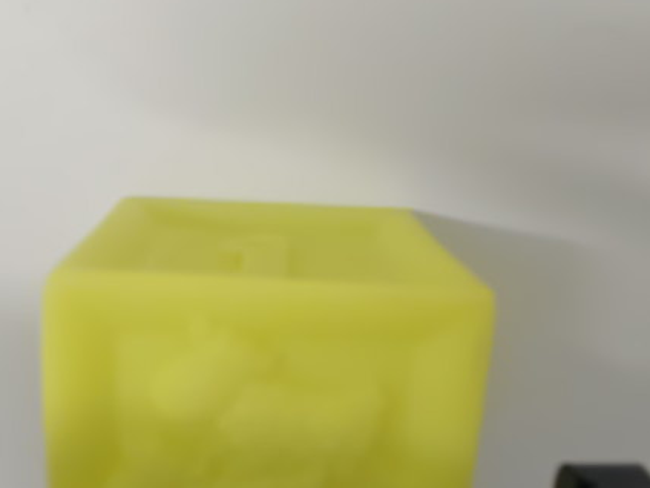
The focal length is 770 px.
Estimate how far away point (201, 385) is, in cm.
9.4
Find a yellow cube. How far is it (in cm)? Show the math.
Location: (264, 369)
Endpoints: (46, 420), (479, 420)
Span in the image = 479 - 46 = 433 px
True span: about 5.4 cm
Distance from the camera = focal length * true span / span in the image = 770 * 5.4 / 433 = 9.6 cm
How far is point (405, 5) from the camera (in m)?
0.130
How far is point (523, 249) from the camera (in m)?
0.141
